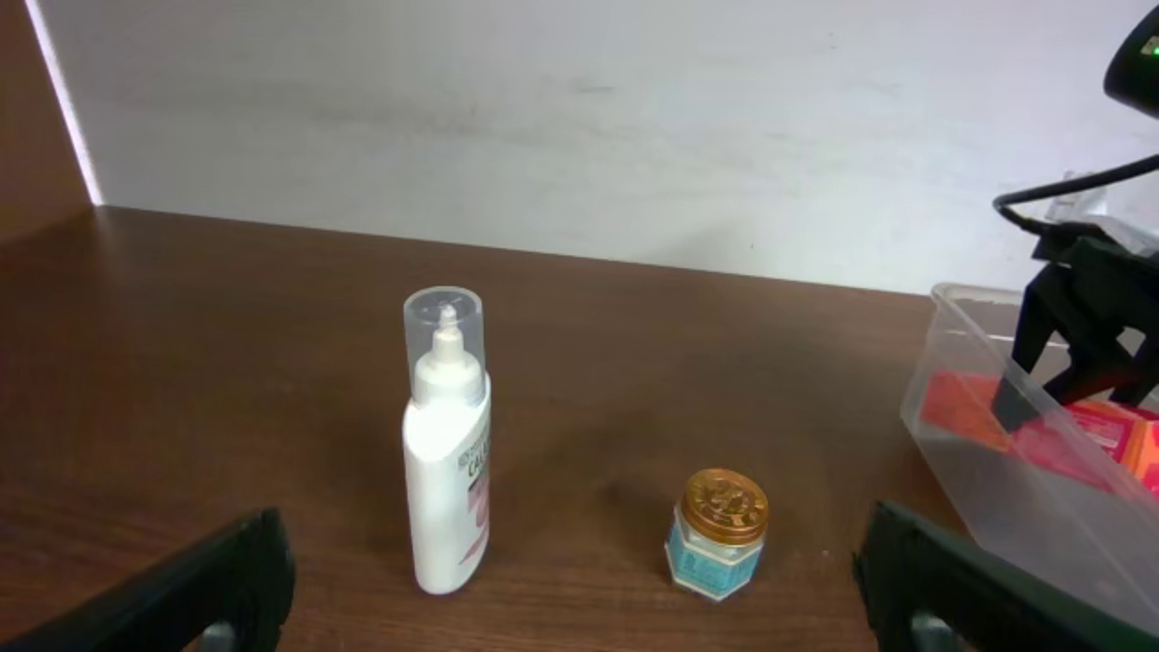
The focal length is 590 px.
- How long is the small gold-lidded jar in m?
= 0.059
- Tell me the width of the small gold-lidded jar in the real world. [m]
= 0.041
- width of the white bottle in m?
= 0.034
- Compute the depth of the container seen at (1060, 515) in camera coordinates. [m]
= 0.277
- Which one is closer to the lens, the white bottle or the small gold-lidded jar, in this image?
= white bottle
